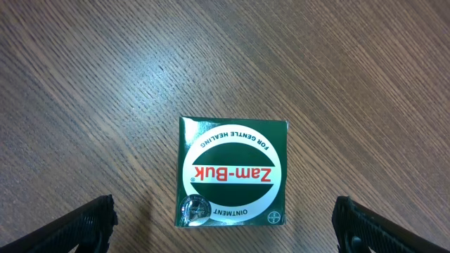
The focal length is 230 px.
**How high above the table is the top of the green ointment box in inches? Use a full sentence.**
The top of the green ointment box is 1.1 inches above the table.

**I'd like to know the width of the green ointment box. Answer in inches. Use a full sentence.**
The green ointment box has a width of 2.5 inches.

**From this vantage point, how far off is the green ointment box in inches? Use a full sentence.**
From where the picture was taken, the green ointment box is about 5.1 inches away.

